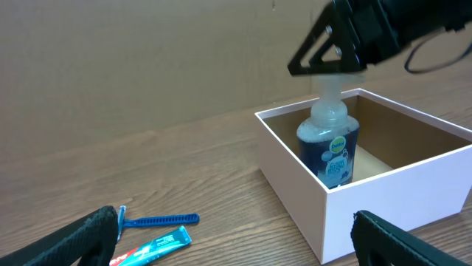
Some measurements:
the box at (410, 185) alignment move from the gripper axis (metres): 0.161 to the right and 0.068 down
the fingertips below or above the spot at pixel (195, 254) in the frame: above
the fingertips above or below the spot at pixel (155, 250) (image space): above
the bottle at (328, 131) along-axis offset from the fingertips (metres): 0.184
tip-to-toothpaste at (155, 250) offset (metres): 0.095 to the left, 0.172 down and 0.119 forward
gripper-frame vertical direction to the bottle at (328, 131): down
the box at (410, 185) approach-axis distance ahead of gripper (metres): 0.107
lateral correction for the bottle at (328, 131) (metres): 0.108 to the right
